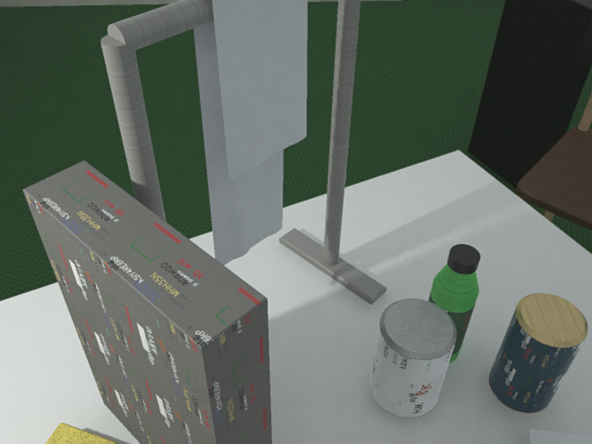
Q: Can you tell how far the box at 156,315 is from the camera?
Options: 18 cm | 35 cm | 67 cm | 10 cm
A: 35 cm
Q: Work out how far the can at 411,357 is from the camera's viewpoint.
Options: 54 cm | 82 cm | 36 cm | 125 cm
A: 54 cm
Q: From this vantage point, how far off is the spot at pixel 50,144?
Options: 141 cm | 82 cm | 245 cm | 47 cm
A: 245 cm
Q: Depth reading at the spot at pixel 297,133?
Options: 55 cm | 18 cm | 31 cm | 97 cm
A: 55 cm
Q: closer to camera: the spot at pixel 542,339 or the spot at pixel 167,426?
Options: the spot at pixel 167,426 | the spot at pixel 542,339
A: the spot at pixel 167,426
